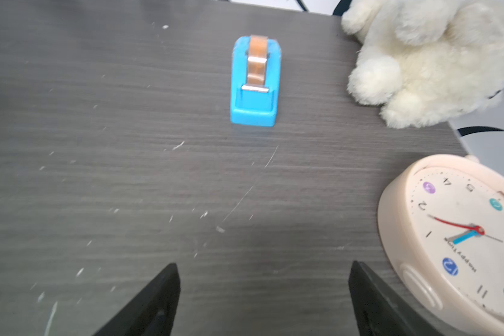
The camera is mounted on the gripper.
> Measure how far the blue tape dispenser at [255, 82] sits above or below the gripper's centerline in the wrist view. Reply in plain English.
5.6 cm up in the wrist view.
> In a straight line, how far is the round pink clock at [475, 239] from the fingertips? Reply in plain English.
The gap is 15.8 cm.
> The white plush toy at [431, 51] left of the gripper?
no
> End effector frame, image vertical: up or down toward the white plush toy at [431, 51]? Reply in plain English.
Up, in its own frame.
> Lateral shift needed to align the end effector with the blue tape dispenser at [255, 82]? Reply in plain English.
Roughly 1.8 cm to the left.
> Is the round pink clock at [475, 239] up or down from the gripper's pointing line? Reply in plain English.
The gripper should go down.
